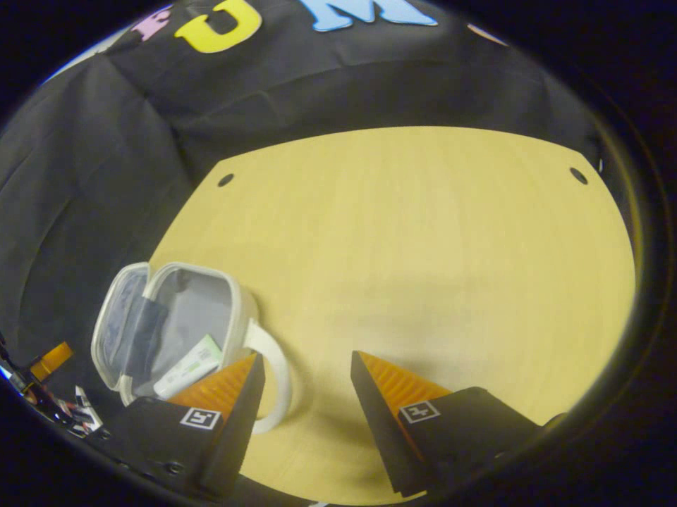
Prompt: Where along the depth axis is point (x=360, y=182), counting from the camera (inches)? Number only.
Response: 13.8

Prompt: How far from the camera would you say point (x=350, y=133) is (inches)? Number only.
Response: 18.0

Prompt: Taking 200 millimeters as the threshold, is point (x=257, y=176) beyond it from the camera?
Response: Yes

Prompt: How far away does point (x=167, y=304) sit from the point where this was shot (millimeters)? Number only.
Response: 299

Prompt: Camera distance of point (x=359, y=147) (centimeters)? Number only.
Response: 41.2

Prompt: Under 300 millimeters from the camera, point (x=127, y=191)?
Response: No

